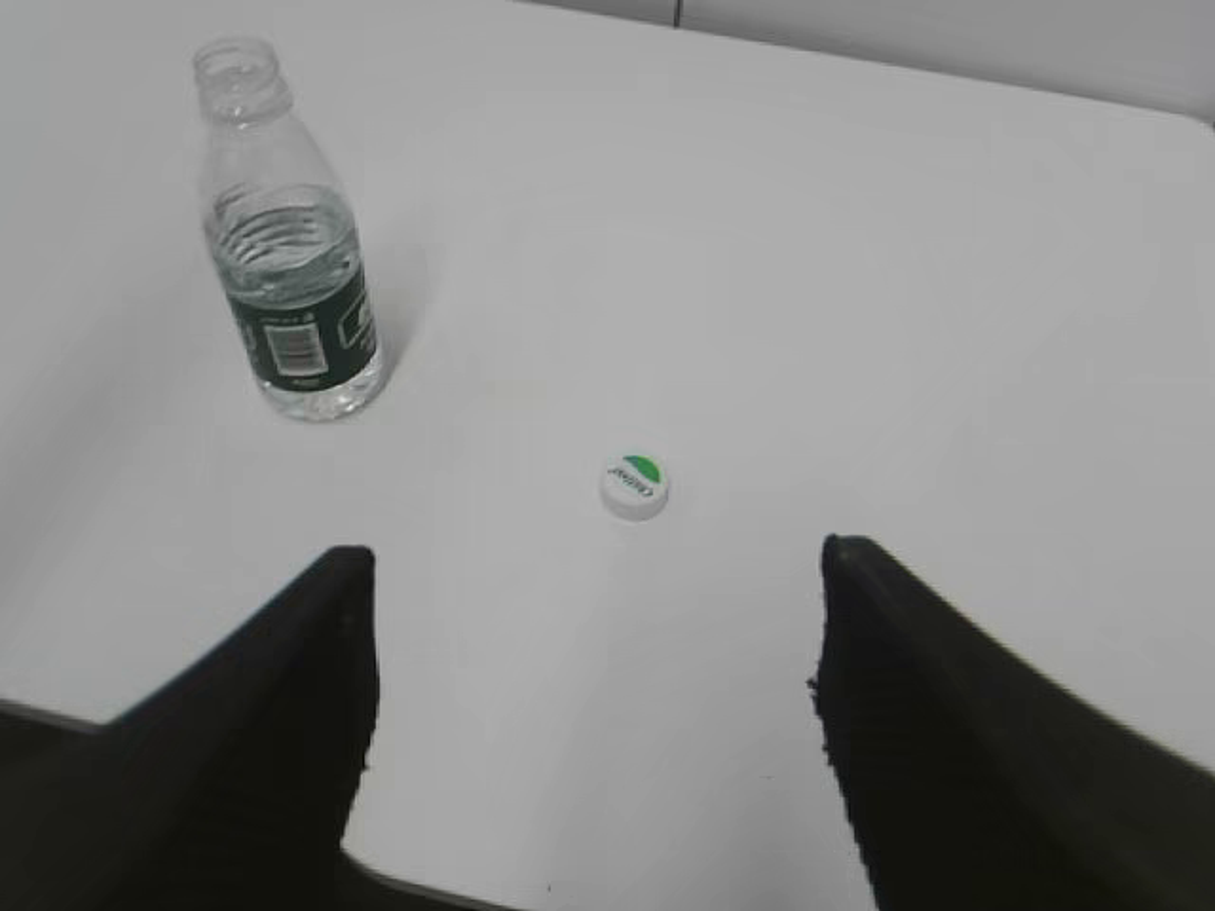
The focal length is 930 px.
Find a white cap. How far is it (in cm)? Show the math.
Location: (635, 484)
Edge pixels: (600, 488), (669, 488)
Apparent size = 669 − 600 = 69 px
Real size ≈ 3.0 cm
Depth = focal length × real size ÷ apparent size = 930 × 3.0 ÷ 69 = 40.4 cm
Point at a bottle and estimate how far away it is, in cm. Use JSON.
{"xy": [276, 213], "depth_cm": 35.8}
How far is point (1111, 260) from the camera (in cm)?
54.8
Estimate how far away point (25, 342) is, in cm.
45.8
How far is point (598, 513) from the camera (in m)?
0.418
